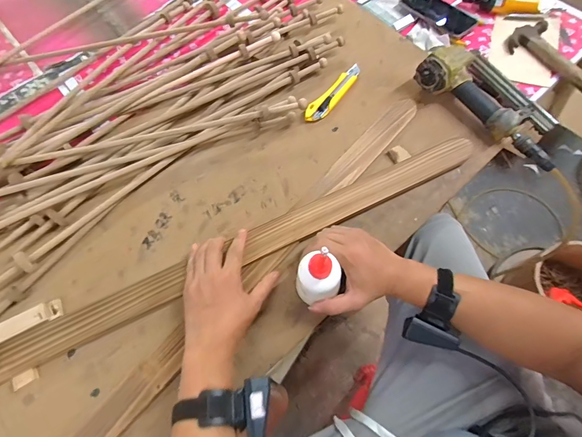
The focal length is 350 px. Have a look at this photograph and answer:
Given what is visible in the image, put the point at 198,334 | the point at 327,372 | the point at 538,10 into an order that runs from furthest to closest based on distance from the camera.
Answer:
the point at 327,372, the point at 538,10, the point at 198,334

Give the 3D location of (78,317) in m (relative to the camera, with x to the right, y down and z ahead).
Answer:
(-0.306, 0.141, 0.519)

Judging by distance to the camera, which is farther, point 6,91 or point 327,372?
point 327,372

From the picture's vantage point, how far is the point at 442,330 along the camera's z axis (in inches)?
18.33

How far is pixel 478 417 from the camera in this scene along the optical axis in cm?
47.1

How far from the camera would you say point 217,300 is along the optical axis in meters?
0.465

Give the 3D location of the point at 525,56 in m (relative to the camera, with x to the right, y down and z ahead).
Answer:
(0.458, -0.317, 0.651)

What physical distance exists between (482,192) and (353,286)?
962 mm

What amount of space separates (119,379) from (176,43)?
0.624 m

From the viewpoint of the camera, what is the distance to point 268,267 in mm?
526

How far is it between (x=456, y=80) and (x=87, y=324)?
701 mm

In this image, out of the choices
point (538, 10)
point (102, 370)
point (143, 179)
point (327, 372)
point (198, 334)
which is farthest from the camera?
point (327, 372)

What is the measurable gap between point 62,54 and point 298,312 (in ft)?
2.368

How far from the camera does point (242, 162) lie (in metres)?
0.607

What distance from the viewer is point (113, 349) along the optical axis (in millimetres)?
504

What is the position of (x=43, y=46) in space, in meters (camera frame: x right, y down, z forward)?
(-0.522, -0.366, 0.738)

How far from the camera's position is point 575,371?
1.237ft

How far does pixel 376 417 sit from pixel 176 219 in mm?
430

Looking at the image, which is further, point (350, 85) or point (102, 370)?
point (350, 85)

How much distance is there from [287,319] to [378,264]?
0.151m

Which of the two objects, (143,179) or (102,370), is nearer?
(102,370)

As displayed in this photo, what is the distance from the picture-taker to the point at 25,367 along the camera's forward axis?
0.492 meters

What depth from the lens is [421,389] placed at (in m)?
0.512
